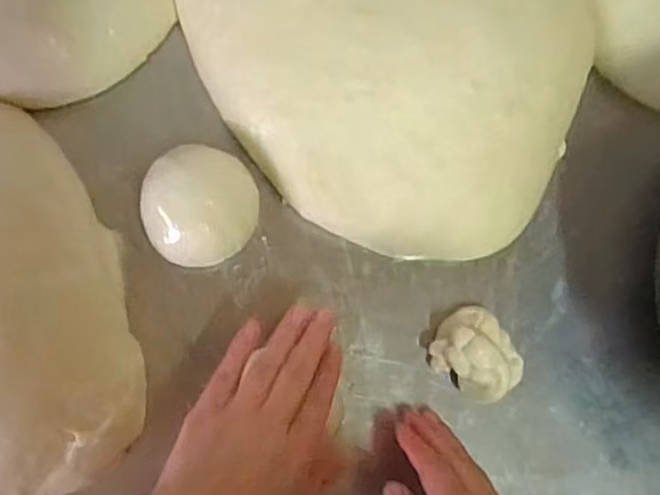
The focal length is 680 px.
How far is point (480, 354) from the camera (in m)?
0.462
